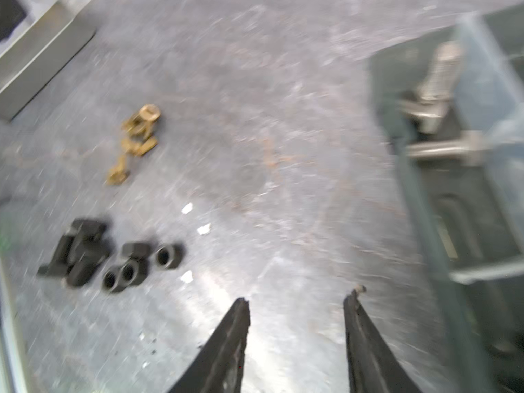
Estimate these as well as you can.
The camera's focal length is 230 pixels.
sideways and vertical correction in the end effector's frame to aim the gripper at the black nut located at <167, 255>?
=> left 11.6 centimeters, down 6.6 centimeters
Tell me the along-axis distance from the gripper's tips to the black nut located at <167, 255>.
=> about 10.3 centimeters
